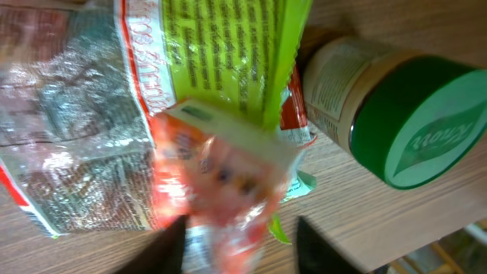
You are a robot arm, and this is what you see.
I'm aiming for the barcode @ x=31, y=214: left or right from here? Left
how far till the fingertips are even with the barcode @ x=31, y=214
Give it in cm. About 2.4 cm
